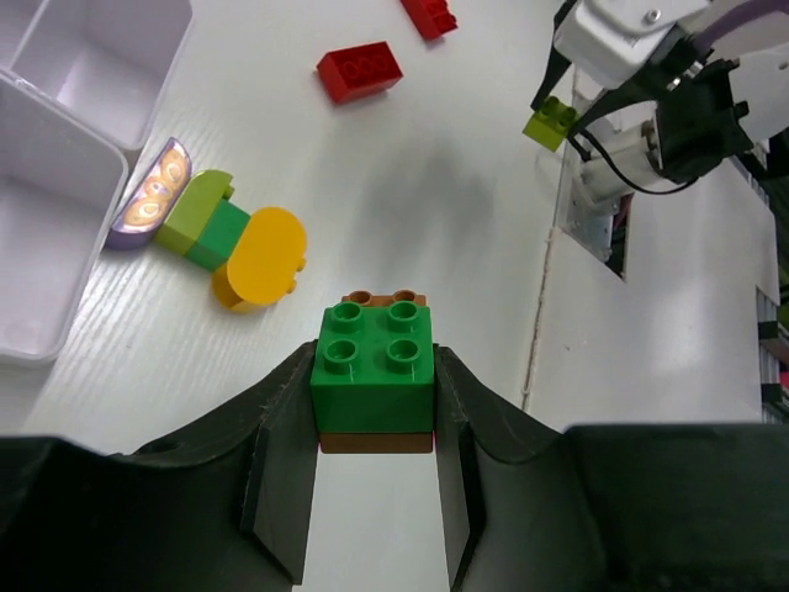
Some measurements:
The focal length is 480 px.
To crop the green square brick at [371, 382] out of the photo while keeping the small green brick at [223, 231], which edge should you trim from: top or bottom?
Bottom
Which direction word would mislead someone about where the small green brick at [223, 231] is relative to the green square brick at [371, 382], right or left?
Right
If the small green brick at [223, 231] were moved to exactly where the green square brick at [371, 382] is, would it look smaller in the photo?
No
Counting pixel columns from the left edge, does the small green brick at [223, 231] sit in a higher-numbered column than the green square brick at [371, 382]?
No
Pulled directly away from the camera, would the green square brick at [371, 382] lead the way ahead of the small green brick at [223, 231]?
No
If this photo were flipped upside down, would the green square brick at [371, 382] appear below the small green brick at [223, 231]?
No
